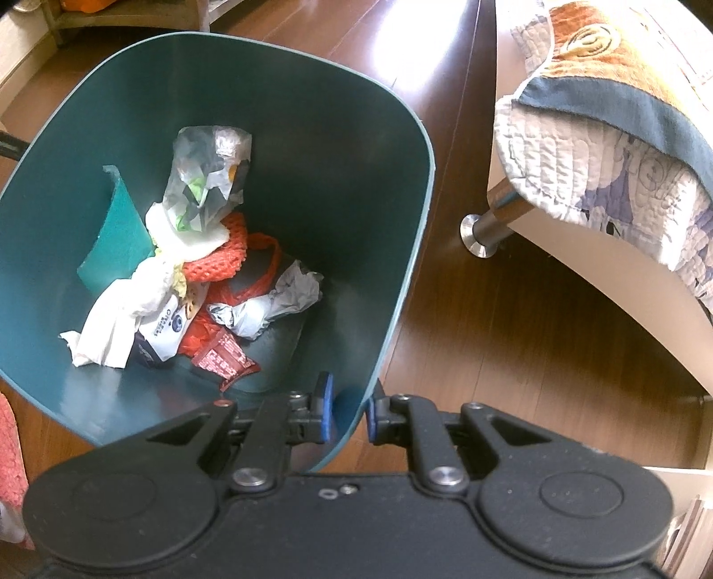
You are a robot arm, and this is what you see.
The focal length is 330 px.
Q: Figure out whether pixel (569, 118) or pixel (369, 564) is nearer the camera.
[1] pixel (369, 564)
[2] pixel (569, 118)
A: 1
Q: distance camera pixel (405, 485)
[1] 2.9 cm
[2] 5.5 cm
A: 2
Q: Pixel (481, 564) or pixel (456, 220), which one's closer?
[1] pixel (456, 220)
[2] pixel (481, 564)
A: 2
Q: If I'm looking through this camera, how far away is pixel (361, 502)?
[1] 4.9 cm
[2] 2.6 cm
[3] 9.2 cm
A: 1
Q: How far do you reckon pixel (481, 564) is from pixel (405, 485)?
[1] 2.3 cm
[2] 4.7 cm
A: 1
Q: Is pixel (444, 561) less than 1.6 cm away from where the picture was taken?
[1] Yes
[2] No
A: 2
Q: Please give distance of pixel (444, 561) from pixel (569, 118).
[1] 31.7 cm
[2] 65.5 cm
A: 1
